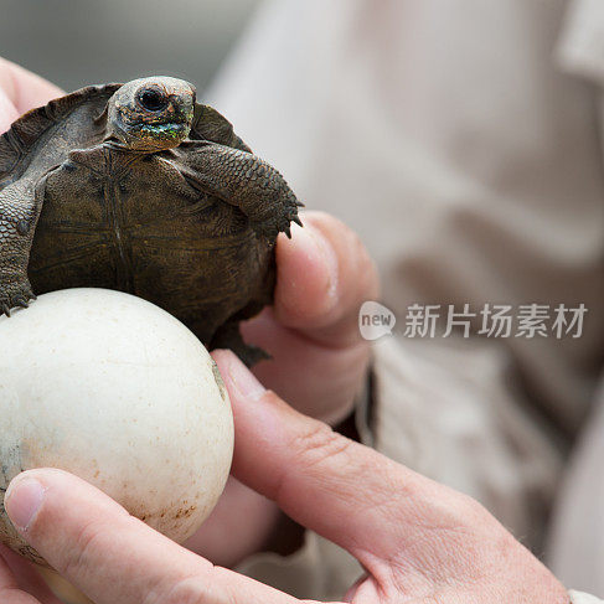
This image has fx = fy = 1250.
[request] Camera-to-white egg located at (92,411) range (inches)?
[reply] 8.8
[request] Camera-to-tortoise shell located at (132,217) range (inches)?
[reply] 9.6
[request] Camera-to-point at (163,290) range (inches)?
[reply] 10.2
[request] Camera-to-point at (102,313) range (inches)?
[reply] 9.3
